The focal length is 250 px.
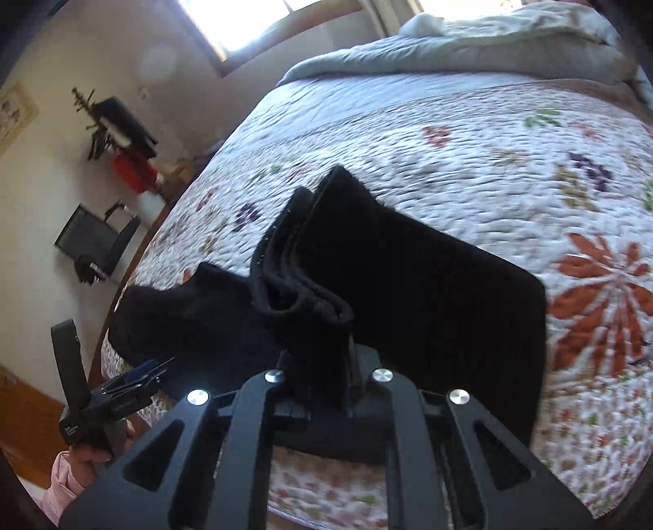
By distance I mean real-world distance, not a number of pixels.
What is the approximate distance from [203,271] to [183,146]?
2.659 m

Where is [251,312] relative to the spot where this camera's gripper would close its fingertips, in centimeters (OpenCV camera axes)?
(-9.5, 1.8, 16.4)

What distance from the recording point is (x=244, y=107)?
1.823 metres

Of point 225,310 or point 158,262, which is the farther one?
point 158,262

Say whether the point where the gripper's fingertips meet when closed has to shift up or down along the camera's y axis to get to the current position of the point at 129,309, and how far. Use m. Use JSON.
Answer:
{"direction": "down", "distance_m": 0.048}

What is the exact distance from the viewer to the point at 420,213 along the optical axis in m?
0.283

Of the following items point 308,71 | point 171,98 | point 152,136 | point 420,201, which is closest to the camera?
point 420,201

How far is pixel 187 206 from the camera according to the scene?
2.292ft

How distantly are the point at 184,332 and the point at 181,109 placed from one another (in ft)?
8.440

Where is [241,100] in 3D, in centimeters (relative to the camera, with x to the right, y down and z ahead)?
(-77.4, -149.4, 177.6)

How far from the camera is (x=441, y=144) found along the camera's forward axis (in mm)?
346

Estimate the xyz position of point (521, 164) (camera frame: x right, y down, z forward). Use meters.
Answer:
(0.266, -0.143, 0.246)

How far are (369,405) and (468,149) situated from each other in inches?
15.28

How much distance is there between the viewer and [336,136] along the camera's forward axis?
1.771ft

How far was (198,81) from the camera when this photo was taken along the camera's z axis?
5.213 ft

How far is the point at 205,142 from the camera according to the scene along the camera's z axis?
215.6 centimetres

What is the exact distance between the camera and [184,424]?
5.1 cm

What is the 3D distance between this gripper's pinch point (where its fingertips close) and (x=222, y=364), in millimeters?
207

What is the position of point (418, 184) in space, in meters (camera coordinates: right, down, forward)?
(0.122, -0.113, 0.311)

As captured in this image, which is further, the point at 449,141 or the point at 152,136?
the point at 152,136

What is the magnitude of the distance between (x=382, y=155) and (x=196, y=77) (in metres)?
2.332

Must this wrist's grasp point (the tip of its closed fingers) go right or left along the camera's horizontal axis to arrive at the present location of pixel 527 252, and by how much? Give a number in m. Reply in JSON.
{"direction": "right", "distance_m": 0.197}

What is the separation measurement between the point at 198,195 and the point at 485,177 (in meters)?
0.779

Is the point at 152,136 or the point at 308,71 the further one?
the point at 152,136

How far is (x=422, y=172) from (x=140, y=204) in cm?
237.7

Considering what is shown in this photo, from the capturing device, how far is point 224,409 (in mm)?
66

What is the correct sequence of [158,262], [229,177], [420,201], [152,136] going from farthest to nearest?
[152,136] → [229,177] → [158,262] → [420,201]
